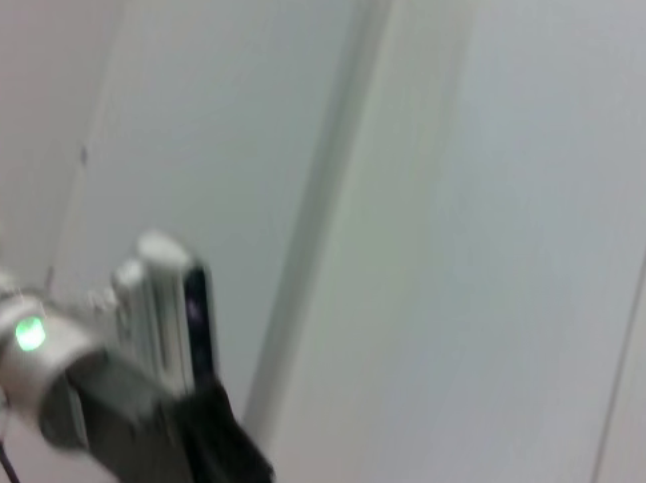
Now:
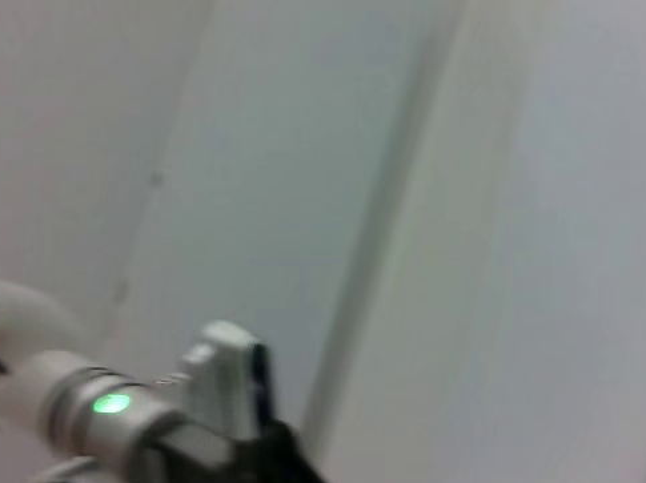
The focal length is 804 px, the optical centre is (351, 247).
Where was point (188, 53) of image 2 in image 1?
[115, 16]
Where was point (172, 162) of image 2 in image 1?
[103, 133]
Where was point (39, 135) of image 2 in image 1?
out of view
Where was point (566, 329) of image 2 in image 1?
[523, 281]
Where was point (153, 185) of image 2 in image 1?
[84, 158]
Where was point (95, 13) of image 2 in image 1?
out of view
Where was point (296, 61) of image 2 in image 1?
[230, 21]
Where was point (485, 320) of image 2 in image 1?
[438, 278]
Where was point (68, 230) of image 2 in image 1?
out of view
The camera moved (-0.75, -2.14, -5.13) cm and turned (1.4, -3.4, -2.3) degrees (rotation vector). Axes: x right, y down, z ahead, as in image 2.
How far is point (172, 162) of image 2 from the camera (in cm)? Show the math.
Same point in image 1: (103, 133)
Lens distortion: small
With the camera's turn undone = (103, 133) rotated by (-1.4, 3.4, 2.3) degrees = (159, 146)
Disparity in y = 146 - 162 = -16 px
Pixels from centre = 146 - 247 = -101 px
Depth = (focal length * move down - pixels from centre * move ahead) / disparity = (804 * (-2.14) - (-101) * (-5.13)) / (-16) = (-1720.56 - 518.13) / (-16) = -2238.69 / (-16) = 139.9 cm
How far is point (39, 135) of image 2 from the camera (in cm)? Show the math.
Same point in image 1: out of view, so can't triangulate
Depth ~ 143.5 cm
